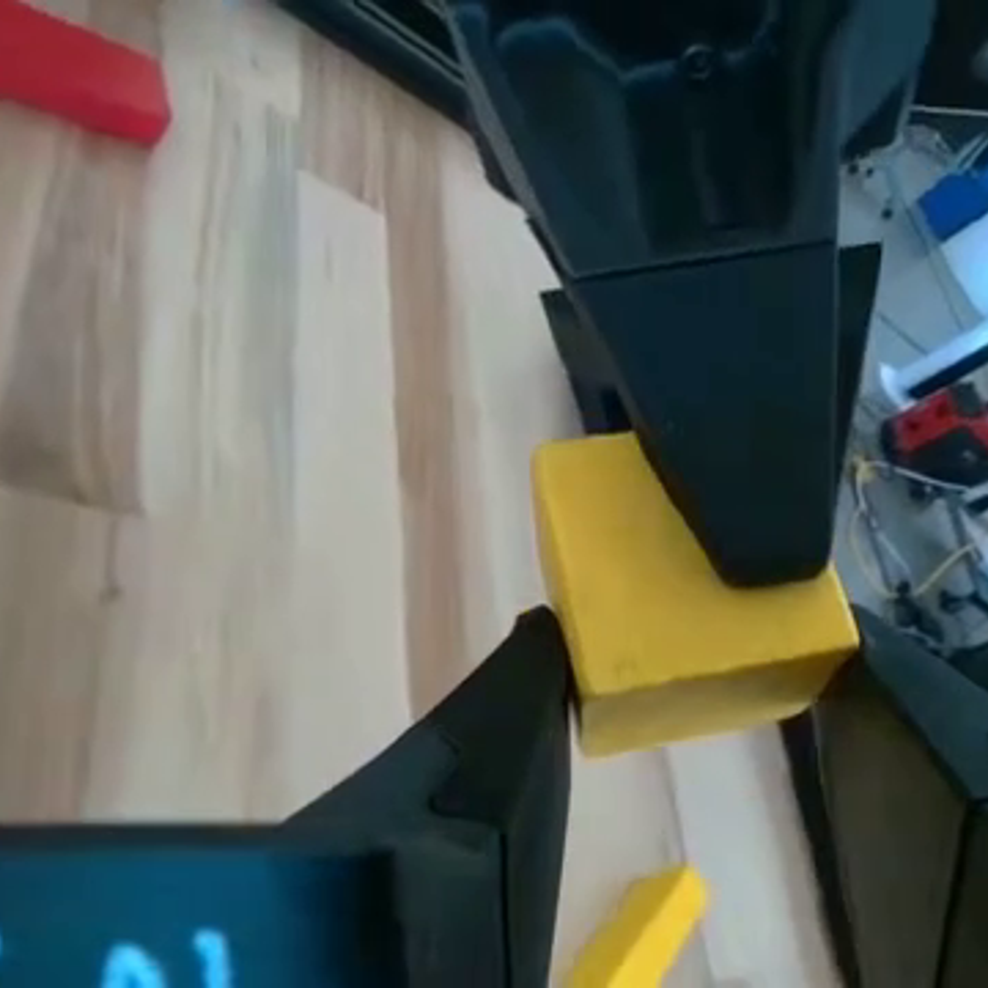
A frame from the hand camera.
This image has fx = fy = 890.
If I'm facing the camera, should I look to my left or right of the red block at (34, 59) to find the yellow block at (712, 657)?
left
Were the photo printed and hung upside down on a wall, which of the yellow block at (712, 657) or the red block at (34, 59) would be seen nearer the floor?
the red block
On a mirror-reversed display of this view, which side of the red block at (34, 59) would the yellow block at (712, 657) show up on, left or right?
left
